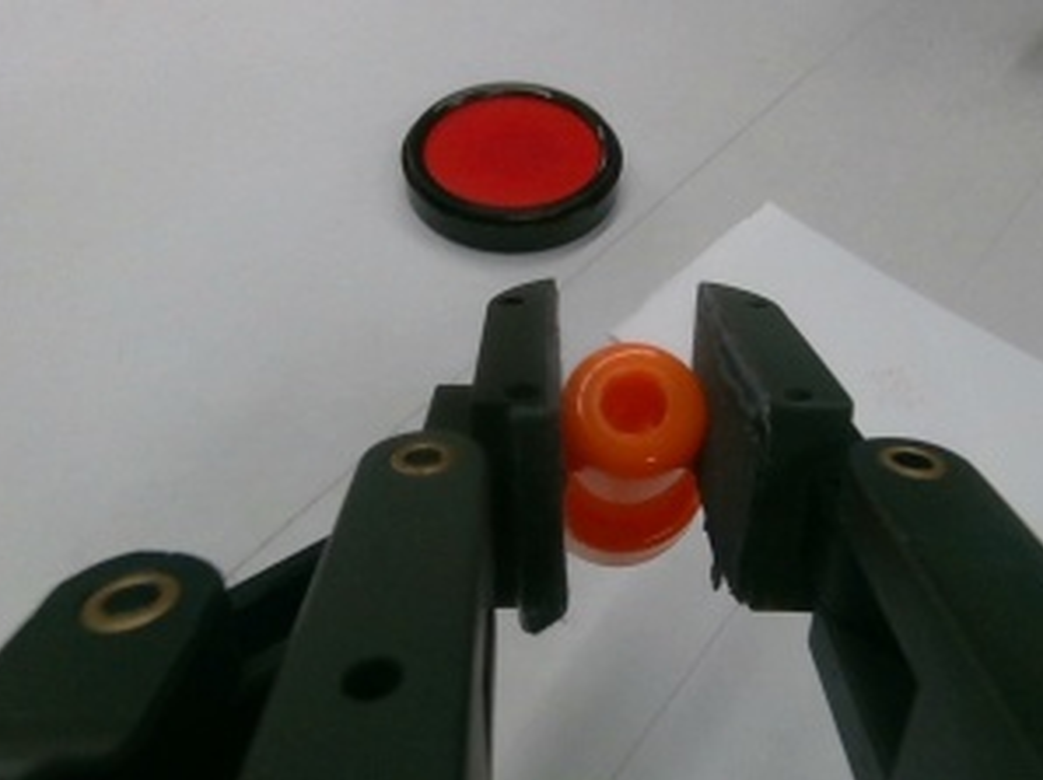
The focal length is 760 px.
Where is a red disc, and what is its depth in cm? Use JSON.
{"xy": [516, 148], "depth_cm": 23.5}
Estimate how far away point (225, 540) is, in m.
0.17
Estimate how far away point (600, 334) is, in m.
0.21
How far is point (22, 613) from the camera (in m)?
0.16
